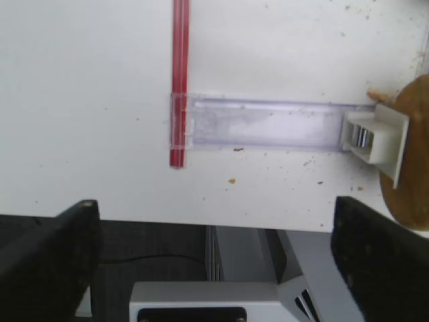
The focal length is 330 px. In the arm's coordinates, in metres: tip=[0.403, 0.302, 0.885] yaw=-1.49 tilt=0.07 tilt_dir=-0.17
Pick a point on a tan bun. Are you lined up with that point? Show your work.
Tan bun: at (412, 154)
Going straight down, the gripper lands at: (211, 134)
Error right in the image ≈ 0.107 m
Error up in the image ≈ 0.004 m
Image right, in the arm's axes = (cos(yaw), sin(yaw)) = (cos(-1.49), sin(-1.49)) = (0.081, -0.997)
Image up, in the arm's axes = (-sin(yaw), cos(yaw)) = (0.997, 0.081)
Move = error right × image right + error up × image up = 0.107 × (0.081, -0.997) + 0.004 × (0.997, 0.081) = (0.013, -0.106) m
Target = tip + move = (0.403, 0.302) + (0.013, -0.106) = (0.416, 0.196) m
Distance to move = √(0.013² + (-0.106)²) = 0.107 m
Lined up (within 0.02 m)? 0.107 ≥ 0.02, so no
